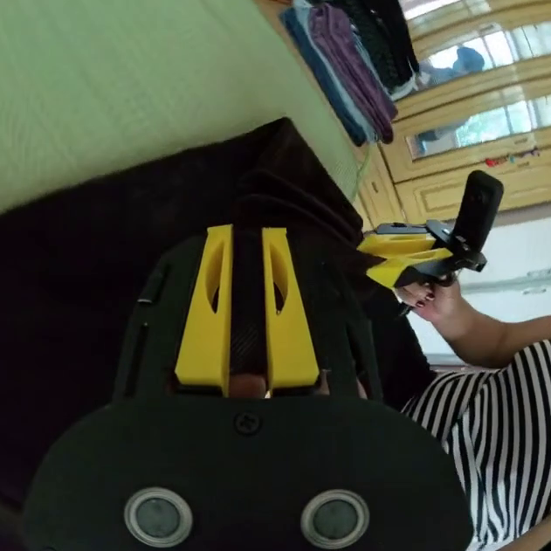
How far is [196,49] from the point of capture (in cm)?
24.7

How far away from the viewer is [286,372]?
0.069 meters

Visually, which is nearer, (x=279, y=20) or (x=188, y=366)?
(x=188, y=366)

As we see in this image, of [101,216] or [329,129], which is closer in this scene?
[101,216]

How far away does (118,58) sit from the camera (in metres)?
0.167

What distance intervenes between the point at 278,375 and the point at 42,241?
7.31 inches

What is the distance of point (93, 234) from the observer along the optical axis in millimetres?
152

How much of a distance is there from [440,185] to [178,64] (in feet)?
5.637

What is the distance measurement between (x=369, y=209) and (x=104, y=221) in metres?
1.865

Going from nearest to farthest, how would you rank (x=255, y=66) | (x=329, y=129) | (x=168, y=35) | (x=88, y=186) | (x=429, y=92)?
(x=88, y=186)
(x=168, y=35)
(x=255, y=66)
(x=329, y=129)
(x=429, y=92)

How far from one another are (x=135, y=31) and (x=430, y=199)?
6.011 ft

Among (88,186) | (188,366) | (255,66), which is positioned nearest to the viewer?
(188,366)

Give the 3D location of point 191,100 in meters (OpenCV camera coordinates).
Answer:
(-0.104, -0.222, 0.248)

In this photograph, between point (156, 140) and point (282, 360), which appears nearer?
point (282, 360)

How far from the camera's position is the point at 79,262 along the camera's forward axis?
0.146 metres

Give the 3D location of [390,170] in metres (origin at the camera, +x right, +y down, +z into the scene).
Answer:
(0.793, -0.672, 1.453)

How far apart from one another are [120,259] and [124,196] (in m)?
0.053

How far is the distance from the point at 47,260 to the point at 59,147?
0.108 metres

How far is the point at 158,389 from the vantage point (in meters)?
0.060

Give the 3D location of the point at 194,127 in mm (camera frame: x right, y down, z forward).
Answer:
(-98, -180, 252)

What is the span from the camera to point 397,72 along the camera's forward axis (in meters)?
0.654

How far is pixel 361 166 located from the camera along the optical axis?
2.088 feet

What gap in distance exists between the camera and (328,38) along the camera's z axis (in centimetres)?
41.9
